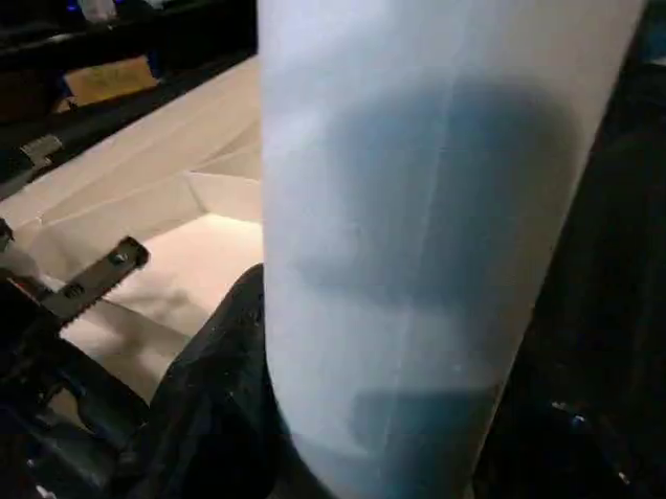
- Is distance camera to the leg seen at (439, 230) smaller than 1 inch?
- no
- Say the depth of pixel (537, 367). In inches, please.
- 2.6 inches
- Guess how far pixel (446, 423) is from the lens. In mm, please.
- 62 millimetres
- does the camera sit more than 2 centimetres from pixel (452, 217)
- yes
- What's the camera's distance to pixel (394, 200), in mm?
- 47 millimetres
